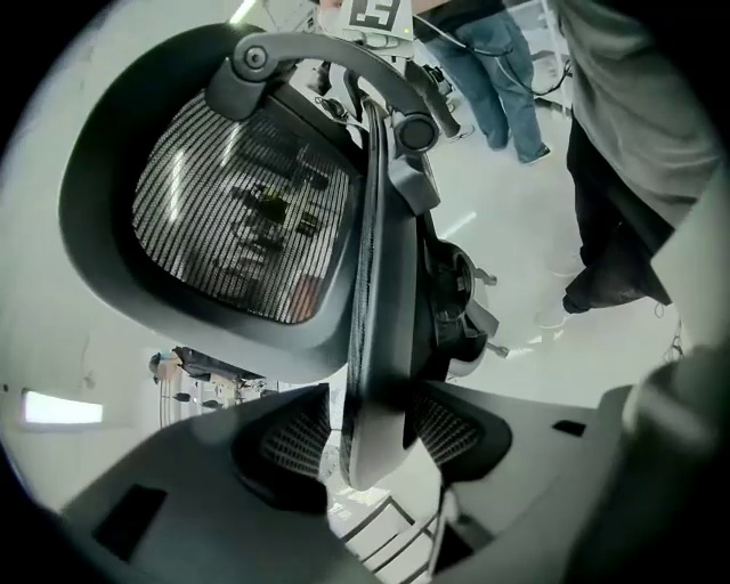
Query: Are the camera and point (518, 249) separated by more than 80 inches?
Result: No
